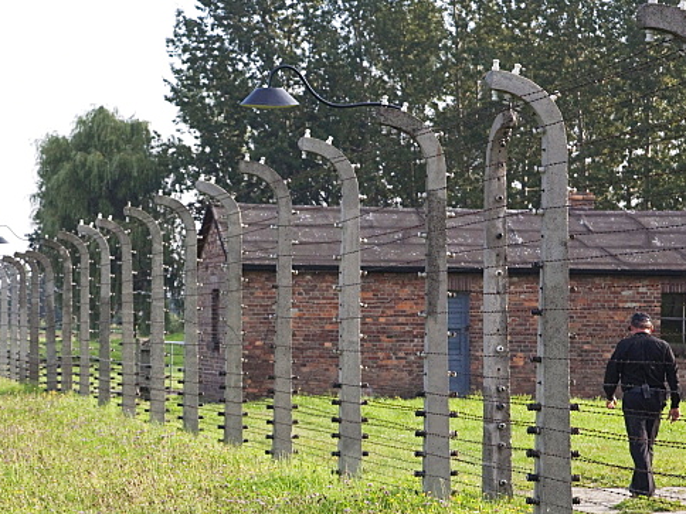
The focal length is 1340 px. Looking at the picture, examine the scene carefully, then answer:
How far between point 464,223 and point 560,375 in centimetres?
2141

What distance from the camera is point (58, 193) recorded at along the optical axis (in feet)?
168

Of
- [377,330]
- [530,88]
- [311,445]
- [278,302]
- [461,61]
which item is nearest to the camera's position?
[530,88]

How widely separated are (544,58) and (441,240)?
39.1 metres

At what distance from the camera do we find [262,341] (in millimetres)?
25285

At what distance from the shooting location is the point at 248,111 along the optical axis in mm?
50186

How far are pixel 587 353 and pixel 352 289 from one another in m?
15.3

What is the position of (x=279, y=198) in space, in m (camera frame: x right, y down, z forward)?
(-0.56, -0.51, 11.84)

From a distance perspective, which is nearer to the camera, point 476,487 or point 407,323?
point 476,487

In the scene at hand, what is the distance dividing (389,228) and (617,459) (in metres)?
13.0

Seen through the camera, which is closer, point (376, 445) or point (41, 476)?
point (41, 476)

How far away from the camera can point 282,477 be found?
10.1 metres

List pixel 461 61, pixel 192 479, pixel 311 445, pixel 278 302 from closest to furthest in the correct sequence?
pixel 192 479 < pixel 278 302 < pixel 311 445 < pixel 461 61

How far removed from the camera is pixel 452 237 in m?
27.5

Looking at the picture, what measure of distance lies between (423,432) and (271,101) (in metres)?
3.98

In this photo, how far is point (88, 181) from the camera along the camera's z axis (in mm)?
51149

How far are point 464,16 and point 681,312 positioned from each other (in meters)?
26.6

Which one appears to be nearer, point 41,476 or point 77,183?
point 41,476

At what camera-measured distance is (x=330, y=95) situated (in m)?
50.5

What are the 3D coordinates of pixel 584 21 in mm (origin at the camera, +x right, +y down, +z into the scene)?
(8403, -8194, 48002)

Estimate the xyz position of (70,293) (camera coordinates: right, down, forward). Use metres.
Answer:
(-4.38, 0.59, 21.40)

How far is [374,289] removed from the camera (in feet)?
83.0

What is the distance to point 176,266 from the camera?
51.2 metres
